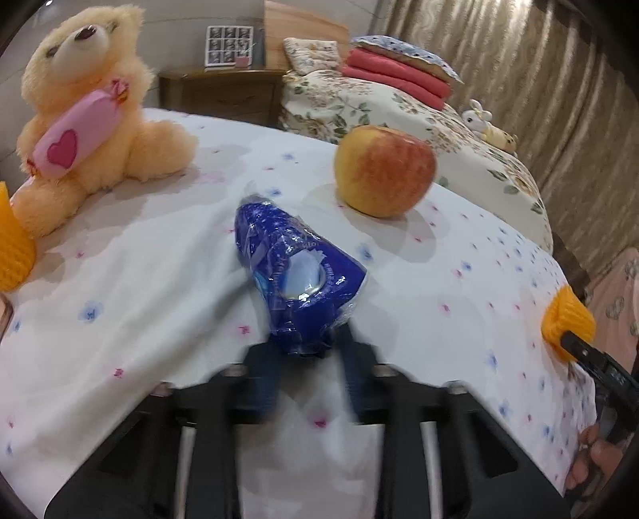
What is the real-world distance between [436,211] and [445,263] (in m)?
0.085

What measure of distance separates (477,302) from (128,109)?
0.328 metres

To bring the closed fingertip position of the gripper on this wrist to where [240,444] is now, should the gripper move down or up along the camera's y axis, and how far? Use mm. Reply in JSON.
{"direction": "down", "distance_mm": 45}

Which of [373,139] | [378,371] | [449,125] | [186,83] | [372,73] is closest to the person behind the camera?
[378,371]

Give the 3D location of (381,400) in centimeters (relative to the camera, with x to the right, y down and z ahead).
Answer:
(2.3, 4.4, 6.7)

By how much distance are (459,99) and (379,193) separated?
6.476 ft

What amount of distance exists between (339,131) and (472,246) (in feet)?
2.993

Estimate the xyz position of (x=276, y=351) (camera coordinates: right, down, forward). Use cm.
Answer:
(-1.2, 3.5, 9.2)

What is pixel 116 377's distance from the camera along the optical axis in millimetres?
82

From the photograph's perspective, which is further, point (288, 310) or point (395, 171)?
point (395, 171)

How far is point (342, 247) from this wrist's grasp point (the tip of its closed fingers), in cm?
6.9

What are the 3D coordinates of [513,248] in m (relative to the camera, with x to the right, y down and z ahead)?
(0.278, -0.019, 0.246)

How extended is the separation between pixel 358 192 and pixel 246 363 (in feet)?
0.508

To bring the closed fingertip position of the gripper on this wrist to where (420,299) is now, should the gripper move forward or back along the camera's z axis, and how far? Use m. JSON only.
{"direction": "forward", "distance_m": 0.029}

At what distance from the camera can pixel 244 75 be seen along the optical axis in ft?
2.642

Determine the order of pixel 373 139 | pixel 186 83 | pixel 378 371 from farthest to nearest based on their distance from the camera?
pixel 186 83 > pixel 373 139 > pixel 378 371

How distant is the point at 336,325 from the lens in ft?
0.318

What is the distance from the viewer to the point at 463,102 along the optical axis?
1.294m

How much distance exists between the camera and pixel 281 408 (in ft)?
0.326

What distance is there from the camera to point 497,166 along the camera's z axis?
65.1 cm

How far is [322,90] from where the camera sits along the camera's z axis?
0.915m

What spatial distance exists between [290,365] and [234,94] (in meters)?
1.109

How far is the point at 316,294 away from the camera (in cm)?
9.1

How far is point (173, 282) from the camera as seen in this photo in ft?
0.423

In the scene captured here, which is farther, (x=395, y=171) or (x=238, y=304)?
(x=395, y=171)

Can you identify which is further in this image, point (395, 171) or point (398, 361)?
point (395, 171)

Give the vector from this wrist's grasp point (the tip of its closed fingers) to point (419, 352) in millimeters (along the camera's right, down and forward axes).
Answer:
(68, 20, 1)
